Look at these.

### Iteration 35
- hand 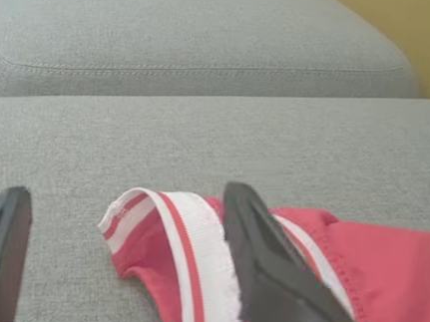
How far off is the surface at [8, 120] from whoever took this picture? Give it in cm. Close to 33.8 centimeters.
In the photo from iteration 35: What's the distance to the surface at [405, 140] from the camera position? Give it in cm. The surface at [405, 140] sits about 38.4 centimeters away.

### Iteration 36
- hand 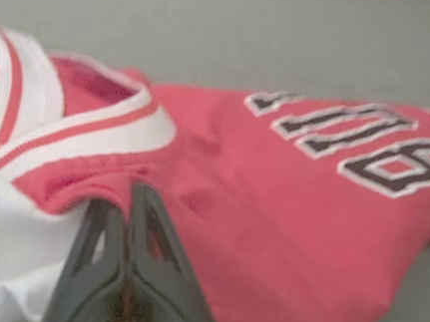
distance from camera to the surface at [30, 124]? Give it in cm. Estimated at 14.7 centimeters.
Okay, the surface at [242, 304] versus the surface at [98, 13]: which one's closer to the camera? Should be the surface at [242, 304].

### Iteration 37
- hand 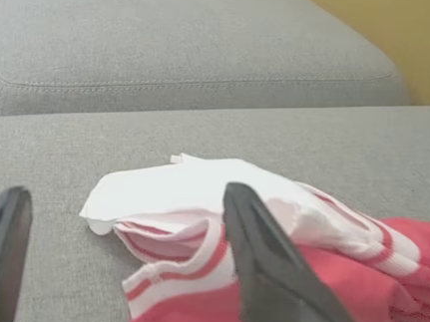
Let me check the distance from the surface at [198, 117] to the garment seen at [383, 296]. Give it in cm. Close to 25.7 centimeters.
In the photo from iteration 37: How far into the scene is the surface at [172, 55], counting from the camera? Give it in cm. Depth: 58.5 centimeters.
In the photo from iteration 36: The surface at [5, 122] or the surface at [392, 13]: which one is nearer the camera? The nearer one is the surface at [5, 122].

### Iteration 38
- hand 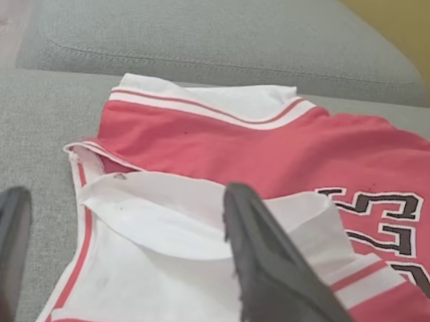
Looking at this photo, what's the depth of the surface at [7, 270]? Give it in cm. Maybe 7.9 centimeters.
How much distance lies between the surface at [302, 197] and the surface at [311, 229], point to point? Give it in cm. Roughly 1.4 centimeters.
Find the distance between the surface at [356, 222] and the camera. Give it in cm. 30.0 centimeters, roughly.
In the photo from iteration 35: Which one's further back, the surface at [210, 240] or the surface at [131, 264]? The surface at [131, 264] sits farther back.
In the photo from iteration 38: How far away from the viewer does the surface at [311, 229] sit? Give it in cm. 22.9 centimeters or so.
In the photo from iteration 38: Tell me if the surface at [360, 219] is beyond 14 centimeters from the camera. Yes
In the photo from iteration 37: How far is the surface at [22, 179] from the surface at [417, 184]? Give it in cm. approx 25.9 centimeters
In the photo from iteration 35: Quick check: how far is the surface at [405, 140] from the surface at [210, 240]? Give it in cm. ~24.4 centimeters
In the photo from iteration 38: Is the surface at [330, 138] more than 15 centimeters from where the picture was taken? Yes
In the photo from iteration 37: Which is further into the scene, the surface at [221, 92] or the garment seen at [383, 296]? That would be the surface at [221, 92].
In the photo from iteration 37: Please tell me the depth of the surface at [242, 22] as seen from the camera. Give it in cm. Roughly 67.1 centimeters.
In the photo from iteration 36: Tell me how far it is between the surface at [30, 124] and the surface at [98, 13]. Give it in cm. About 18.8 centimeters.
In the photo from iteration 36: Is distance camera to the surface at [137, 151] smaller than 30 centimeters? Yes
